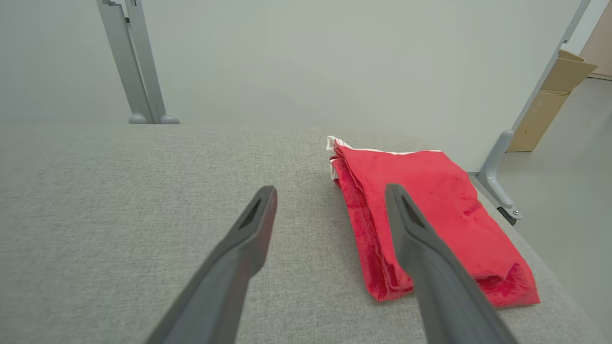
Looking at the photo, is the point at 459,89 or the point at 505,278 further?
the point at 459,89

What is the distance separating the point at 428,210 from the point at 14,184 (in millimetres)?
386

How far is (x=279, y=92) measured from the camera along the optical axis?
0.668 meters

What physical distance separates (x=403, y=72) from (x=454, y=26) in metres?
0.150

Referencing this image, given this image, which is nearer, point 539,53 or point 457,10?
point 457,10

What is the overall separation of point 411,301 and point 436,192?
0.107 metres

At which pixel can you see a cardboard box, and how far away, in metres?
(553,94), 1.151 metres

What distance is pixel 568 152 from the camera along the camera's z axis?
1381mm

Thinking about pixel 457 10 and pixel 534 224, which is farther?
pixel 534 224

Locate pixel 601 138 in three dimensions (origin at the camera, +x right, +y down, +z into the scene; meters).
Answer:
(1.854, -0.214, 1.551)

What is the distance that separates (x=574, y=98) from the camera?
2068mm

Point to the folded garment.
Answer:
[453,204]

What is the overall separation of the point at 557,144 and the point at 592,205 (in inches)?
22.58

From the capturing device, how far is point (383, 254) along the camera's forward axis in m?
0.195

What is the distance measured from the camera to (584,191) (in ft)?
3.599

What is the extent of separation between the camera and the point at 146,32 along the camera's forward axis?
558 mm

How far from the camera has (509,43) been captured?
65.3cm

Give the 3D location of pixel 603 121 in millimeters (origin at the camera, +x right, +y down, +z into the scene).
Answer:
(2145, -370, 1776)

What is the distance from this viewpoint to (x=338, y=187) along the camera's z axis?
0.301m
